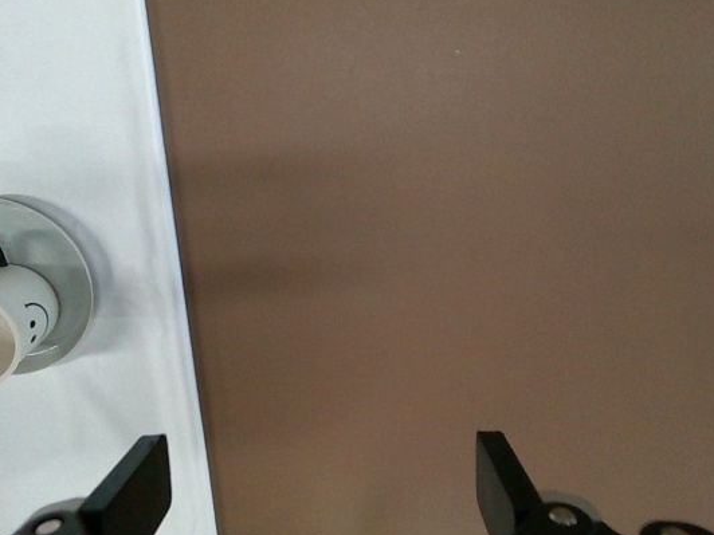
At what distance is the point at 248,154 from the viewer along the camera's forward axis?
0.51m

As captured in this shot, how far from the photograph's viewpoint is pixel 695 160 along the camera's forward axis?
0.53m

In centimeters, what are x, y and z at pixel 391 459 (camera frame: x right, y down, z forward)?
(4.0, 22.3, 60.9)

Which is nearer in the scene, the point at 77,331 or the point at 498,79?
the point at 498,79

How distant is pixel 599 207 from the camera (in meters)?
0.54

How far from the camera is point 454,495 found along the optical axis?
2.059ft

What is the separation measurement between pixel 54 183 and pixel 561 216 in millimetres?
511

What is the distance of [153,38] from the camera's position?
47.1 centimetres

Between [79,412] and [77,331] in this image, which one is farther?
[79,412]

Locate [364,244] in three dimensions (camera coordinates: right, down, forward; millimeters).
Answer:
(8, -24, 536)

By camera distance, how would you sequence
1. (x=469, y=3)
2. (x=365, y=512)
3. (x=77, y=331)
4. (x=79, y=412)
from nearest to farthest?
(x=469, y=3) → (x=77, y=331) → (x=79, y=412) → (x=365, y=512)

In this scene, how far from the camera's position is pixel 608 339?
1.906ft

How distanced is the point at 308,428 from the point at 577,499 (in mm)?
344

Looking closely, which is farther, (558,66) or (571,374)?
(571,374)

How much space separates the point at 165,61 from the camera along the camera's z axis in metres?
0.48

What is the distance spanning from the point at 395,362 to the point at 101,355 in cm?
31.6

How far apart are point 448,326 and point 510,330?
6.9cm

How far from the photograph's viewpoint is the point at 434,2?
1.556 feet

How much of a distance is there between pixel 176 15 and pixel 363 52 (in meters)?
0.17

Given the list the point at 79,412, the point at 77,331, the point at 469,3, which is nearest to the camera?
the point at 469,3

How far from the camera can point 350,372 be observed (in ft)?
1.89

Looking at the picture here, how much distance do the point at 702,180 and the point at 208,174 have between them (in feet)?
1.67

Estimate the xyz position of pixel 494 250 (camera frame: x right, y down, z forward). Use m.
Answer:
(0.144, -0.019, 0.545)
